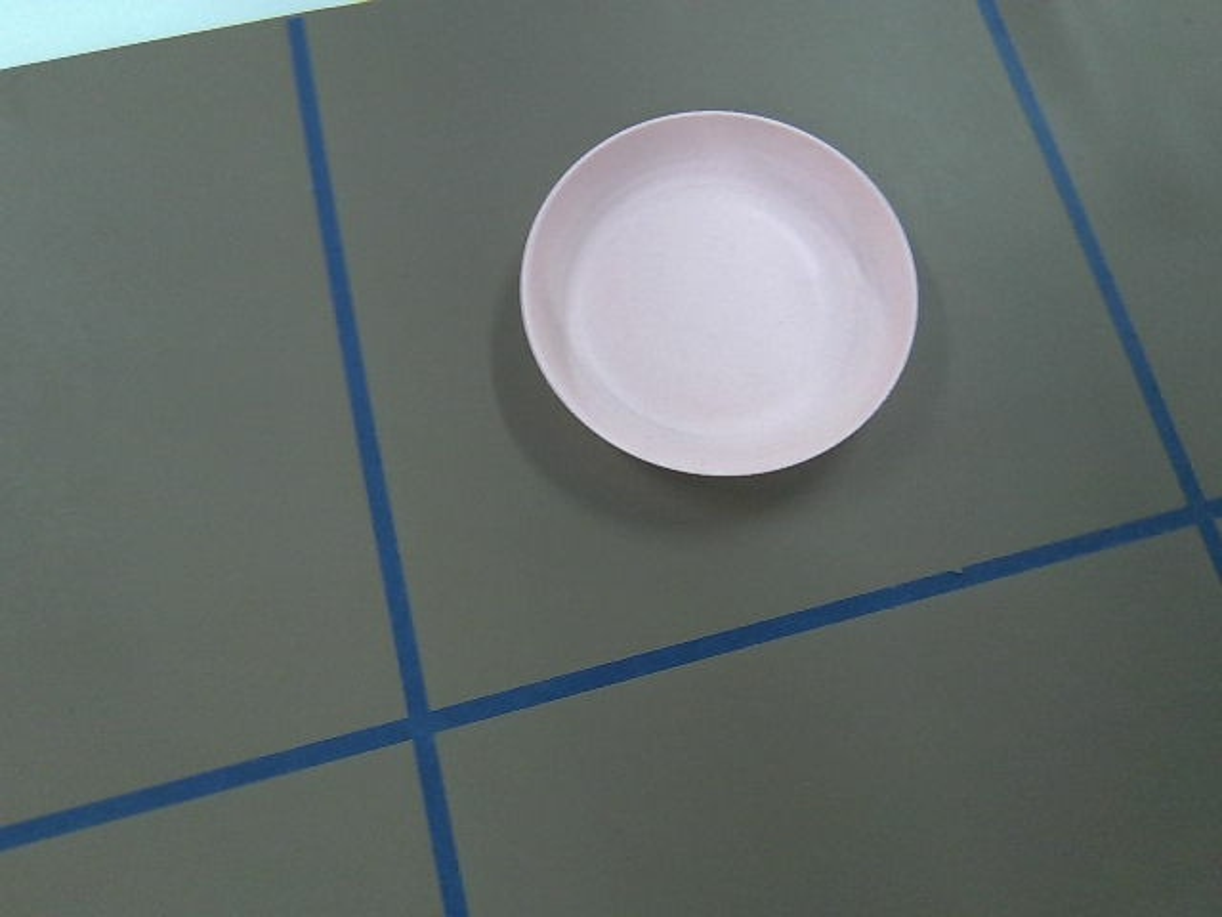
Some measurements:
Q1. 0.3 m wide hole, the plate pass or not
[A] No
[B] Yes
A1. B

